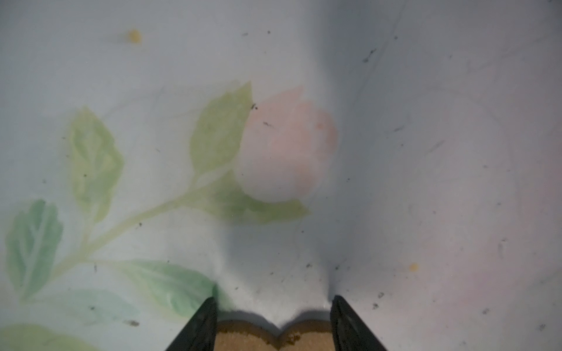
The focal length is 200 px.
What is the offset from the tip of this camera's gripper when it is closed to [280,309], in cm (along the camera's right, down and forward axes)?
(0.4, 0.5, 0.6)

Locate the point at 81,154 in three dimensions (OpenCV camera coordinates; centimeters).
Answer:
(-7.9, -1.4, 8.1)

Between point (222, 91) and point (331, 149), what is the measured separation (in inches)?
1.98

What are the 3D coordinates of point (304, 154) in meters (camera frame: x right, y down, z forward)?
(0.013, -0.014, 0.085)

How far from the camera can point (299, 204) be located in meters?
0.090

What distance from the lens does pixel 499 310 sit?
10.7 centimetres

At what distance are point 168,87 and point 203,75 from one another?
0.048ft

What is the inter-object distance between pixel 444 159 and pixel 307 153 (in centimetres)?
6.3

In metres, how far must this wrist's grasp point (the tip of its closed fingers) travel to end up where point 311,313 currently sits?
0.023

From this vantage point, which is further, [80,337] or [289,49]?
[80,337]

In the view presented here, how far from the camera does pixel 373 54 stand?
3.09 inches

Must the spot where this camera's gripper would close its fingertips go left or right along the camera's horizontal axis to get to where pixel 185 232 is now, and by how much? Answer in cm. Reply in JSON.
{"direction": "left", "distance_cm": 3.9}

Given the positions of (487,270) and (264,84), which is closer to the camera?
(264,84)

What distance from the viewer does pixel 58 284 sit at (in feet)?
0.300

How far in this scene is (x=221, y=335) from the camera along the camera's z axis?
0.095 meters

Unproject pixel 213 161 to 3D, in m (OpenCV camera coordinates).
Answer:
(-0.026, -0.012, 0.084)

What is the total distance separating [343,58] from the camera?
78mm

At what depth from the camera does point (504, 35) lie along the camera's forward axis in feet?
0.260

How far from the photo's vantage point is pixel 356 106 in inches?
3.24

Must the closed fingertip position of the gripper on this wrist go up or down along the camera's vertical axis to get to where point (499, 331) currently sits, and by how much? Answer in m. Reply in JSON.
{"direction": "down", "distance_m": 0.022}

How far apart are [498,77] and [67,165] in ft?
0.596

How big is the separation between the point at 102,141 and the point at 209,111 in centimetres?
4.5

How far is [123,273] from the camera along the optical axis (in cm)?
9.2

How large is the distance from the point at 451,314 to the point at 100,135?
7.37 inches
